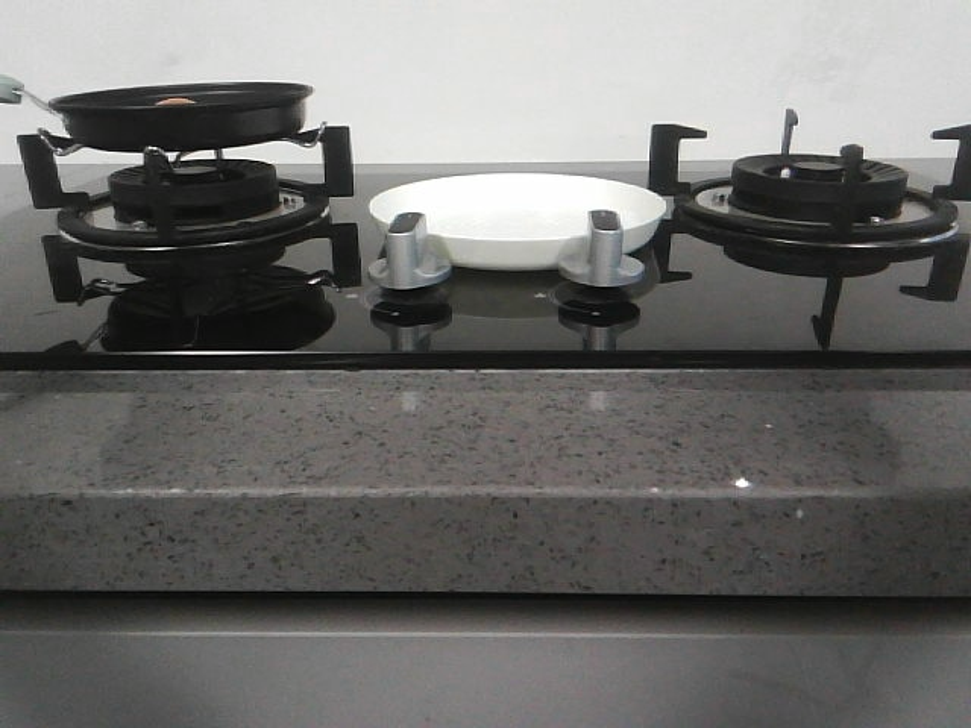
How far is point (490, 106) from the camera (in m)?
0.765
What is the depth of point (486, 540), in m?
0.239
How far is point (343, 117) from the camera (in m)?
0.774
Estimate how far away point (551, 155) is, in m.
0.781
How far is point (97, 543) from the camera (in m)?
0.240
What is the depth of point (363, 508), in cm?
23.4
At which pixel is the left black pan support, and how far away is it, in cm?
(304, 226), 49.3 cm
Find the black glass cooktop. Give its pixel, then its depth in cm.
(349, 294), 84.2 cm
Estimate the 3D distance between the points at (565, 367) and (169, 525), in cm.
16.0
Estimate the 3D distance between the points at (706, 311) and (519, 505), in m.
0.658
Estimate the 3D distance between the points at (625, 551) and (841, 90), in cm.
69.3
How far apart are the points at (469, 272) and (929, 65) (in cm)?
61.8
